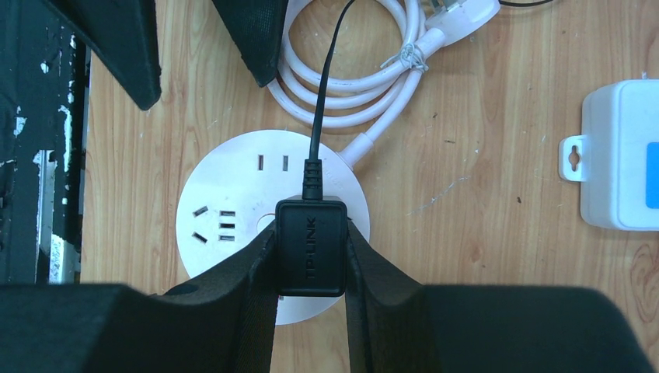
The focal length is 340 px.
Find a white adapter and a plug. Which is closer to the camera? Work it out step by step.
White adapter: at (614, 169), depth ≈ 17.3 cm
Plug: at (309, 221), depth ≈ 11.9 cm
Compare the depths: 11.9 < 17.3
Closer to the camera: plug
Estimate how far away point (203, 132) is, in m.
0.22
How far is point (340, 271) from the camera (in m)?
0.12
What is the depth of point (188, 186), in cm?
17.1
